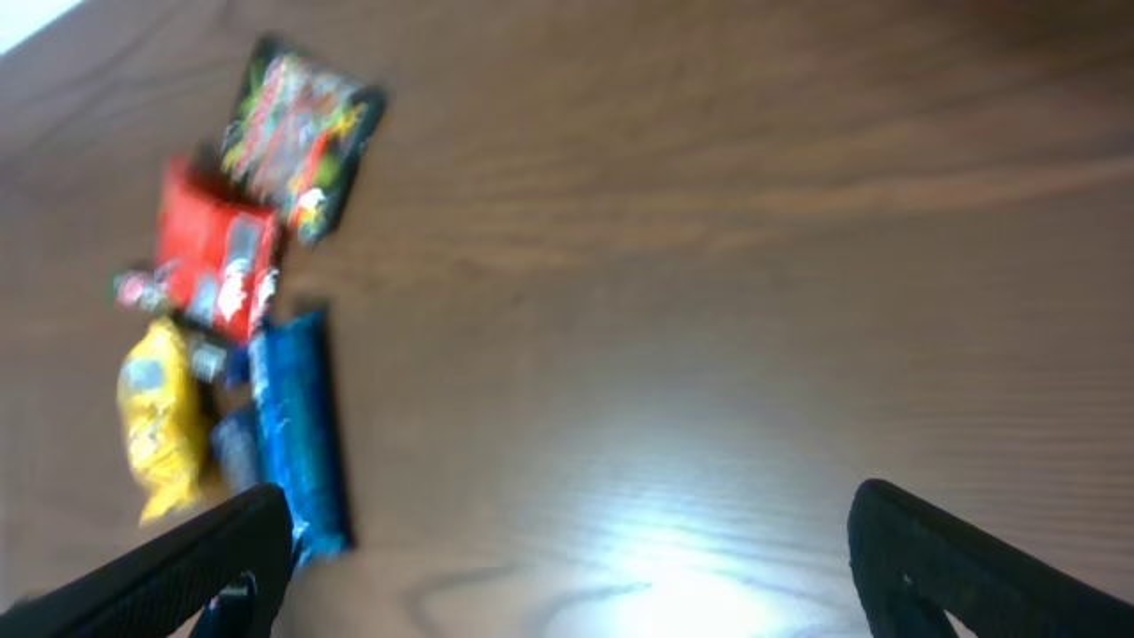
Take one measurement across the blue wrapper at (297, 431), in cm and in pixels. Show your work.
Physical size ~ 16.6 cm
Edge pixels: (286, 324), (311, 558)
Size in pixels = sqrt((311 - 286)**2 + (558 - 324)**2) = 235 px
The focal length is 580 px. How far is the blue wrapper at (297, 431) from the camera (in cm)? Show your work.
Depth = focal length * physical size / size in pixels = 580 * 16.6 / 235 = 41.0 cm
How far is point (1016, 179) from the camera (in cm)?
23.9
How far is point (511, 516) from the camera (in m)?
0.35
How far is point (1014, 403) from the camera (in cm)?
23.9
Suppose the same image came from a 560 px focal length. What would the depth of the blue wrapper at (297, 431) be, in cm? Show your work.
Depth = focal length * physical size / size in pixels = 560 * 16.6 / 235 = 39.6 cm
